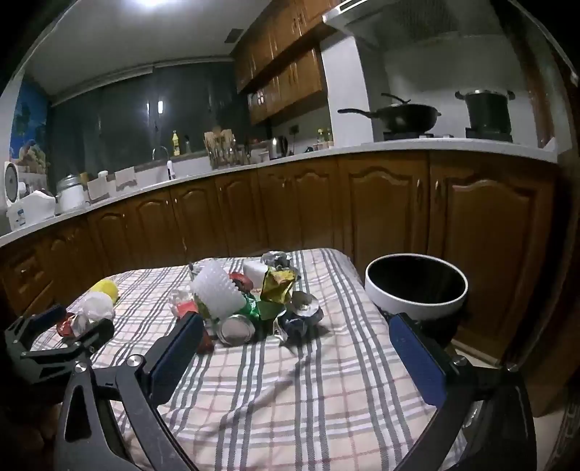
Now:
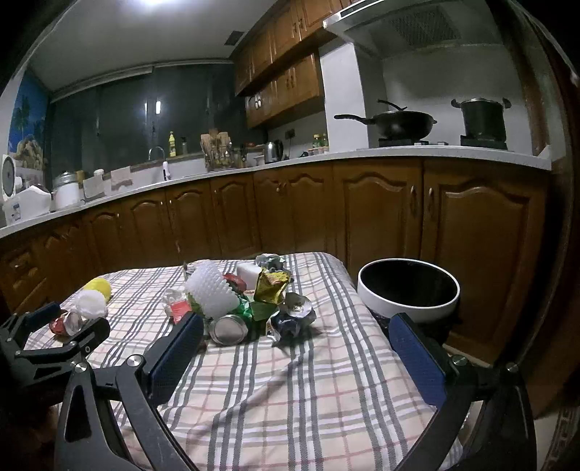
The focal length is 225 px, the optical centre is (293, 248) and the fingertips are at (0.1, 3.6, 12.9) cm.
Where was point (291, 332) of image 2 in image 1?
[298, 331]
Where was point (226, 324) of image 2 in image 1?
[232, 324]
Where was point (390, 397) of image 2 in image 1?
[398, 397]
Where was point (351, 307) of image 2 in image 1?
[359, 304]
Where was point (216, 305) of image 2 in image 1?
[222, 305]
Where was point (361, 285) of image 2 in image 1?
[368, 281]
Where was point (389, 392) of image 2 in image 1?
[396, 391]
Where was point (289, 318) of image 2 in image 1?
[296, 317]
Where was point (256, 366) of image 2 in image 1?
[263, 366]
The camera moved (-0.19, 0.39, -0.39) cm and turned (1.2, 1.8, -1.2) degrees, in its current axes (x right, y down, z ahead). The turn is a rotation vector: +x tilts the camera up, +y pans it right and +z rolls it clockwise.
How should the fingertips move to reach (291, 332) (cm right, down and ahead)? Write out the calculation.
Same point in image 1: (298, 331)
Lens distortion: small
Corrected for the turn = (298, 331) rotated by (-1.2, -1.8, 1.2) degrees = (289, 336)
Shift in y = 336 − 332 = 4 px, too small to triangulate
Estimated depth ≈ 29.9 cm
Right of the camera ≈ -0.4 cm
Down from the camera ≈ 11.7 cm
From the fingertips = (right, down, depth) − fingertips = (-0.4, 11.7, 29.9) − (0.1, 3.6, 12.9) = (-0.5, 8.1, 17.0) cm
If I closed now, would that point be between the fingertips? no
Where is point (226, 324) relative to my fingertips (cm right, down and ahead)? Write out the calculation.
Same point in image 1: (232, 324)
Lens distortion: small
Corrected for the turn = (232, 324) rotated by (-1.2, -1.8, 1.2) degrees = (222, 329)
Shift in y = 329 − 324 = 5 px, too small to triangulate
Estimated depth ≈ 28.1 cm
Right of the camera ≈ -9.1 cm
Down from the camera ≈ 10.2 cm
From the fingertips = (right, down, depth) − fingertips = (-9.1, 10.2, 28.1) − (0.1, 3.6, 12.9) = (-9.2, 6.6, 15.2) cm
If I closed now, would that point be between the fingertips? no
